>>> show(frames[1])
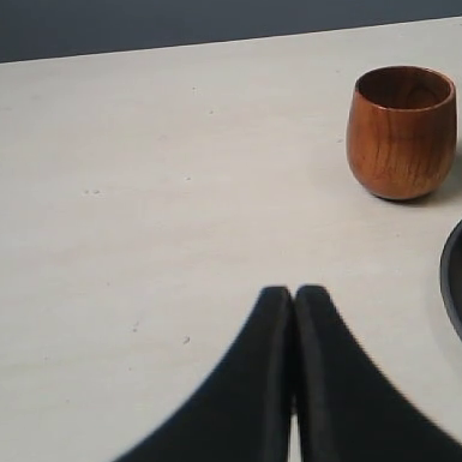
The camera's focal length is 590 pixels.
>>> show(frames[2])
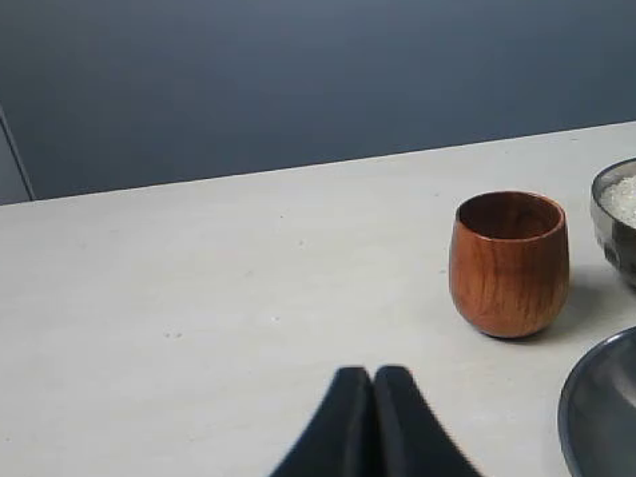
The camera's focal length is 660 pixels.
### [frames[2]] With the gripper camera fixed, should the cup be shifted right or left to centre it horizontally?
Left

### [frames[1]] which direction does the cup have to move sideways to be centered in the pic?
Left

